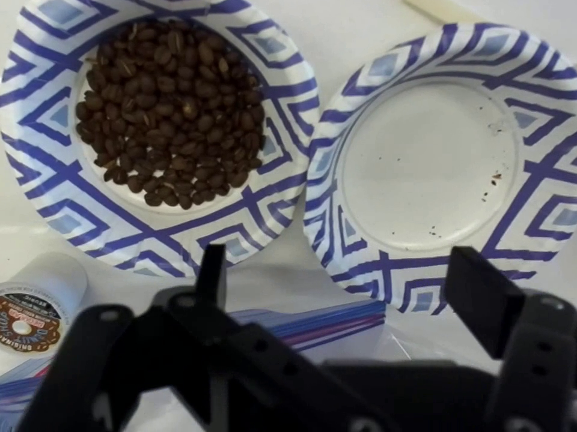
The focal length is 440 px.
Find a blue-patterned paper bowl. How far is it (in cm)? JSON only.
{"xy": [149, 240], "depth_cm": 24.0}
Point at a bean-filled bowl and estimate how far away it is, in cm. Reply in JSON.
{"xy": [157, 101], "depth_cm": 22.1}
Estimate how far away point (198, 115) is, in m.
0.225
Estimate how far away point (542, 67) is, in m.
0.198
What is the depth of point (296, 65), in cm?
19.4
